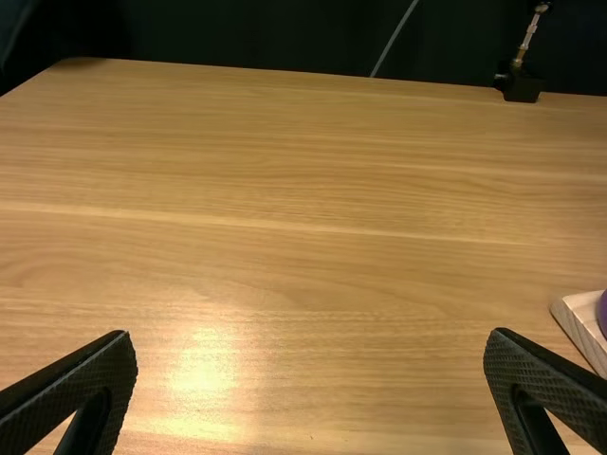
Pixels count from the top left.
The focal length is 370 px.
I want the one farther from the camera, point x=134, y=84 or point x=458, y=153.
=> Point x=134, y=84.
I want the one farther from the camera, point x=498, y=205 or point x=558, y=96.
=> Point x=558, y=96.
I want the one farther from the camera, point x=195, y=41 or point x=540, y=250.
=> Point x=195, y=41.
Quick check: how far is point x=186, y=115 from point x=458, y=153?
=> 325 mm.
